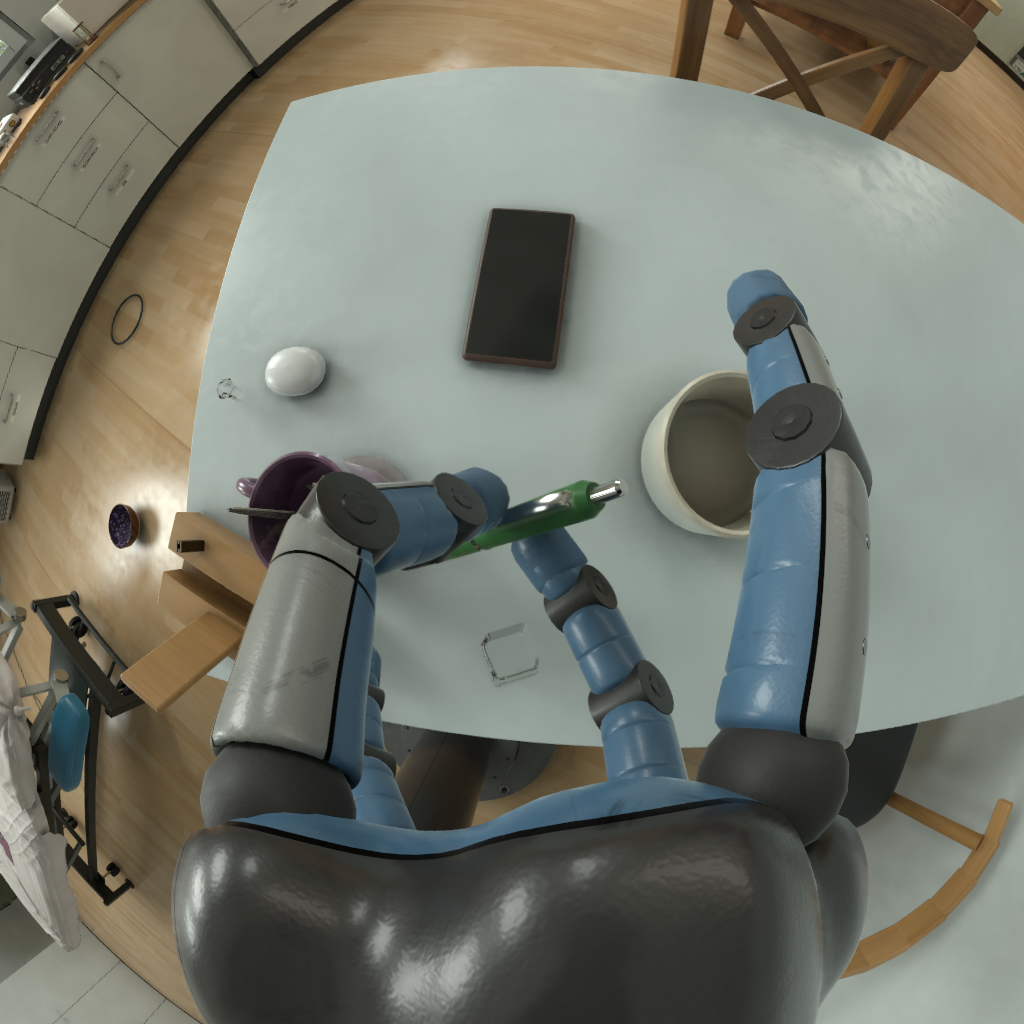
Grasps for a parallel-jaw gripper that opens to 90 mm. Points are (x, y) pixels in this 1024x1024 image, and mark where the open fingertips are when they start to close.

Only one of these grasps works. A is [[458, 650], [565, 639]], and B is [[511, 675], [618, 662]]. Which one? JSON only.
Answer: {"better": "A", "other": "finger_hits_object"}

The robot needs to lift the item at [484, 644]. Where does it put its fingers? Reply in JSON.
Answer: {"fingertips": [[478, 660], [546, 637]]}

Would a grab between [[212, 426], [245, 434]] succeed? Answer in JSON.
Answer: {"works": false, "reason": "misses"}

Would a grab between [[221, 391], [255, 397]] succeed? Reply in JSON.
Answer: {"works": true}

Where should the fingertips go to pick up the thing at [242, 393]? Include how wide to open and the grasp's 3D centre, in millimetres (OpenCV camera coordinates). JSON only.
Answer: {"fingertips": [[237, 410], [240, 375]], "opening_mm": 35, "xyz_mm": [-260, -114, 375]}

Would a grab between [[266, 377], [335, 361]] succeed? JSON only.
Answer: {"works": true}

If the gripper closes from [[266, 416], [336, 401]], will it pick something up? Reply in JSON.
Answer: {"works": false, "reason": "misses"}

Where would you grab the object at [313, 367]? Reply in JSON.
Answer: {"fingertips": [[299, 408], [300, 341]]}

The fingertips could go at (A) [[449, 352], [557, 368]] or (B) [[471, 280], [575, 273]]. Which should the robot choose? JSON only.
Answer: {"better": "B", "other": "off_balance"}

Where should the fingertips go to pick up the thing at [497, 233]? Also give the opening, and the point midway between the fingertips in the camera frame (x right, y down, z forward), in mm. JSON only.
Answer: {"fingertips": [[470, 280], [575, 290]], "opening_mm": 90, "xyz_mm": [9, -192, 357]}

